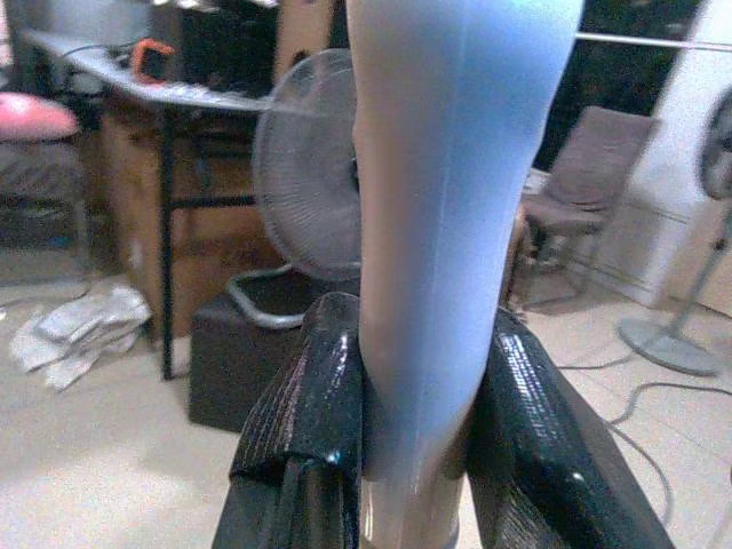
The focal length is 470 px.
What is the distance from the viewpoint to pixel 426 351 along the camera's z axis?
0.06 metres

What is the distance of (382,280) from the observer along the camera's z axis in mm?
61

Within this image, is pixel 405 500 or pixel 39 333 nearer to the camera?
pixel 405 500

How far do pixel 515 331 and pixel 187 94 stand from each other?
98.7 centimetres

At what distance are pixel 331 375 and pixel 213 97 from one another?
3.241 ft

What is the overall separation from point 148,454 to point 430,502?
3.278 ft

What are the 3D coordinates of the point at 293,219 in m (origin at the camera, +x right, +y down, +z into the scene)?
(-0.131, -0.097, 0.816)

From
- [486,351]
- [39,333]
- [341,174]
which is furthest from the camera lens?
[39,333]

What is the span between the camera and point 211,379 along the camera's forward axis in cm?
94.5

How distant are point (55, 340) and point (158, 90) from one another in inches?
24.83

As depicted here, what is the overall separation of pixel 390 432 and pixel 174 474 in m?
0.97

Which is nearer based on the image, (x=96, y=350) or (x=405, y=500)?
(x=405, y=500)

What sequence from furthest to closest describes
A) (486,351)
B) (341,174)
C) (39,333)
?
(39,333) > (341,174) > (486,351)

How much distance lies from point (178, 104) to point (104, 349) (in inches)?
25.39

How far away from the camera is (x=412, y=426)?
6.7 cm

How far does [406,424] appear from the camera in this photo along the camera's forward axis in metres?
0.07

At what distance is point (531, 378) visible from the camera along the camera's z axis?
0.07 m

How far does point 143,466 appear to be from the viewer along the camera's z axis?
890 mm

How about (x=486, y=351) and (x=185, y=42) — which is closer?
(x=486, y=351)

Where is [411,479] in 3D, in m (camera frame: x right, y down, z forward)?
(0.007, 0.032, 0.073)

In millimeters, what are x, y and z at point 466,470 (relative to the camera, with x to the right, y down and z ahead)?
(16, 33, 78)

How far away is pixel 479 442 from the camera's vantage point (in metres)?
0.07

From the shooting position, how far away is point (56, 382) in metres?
1.03
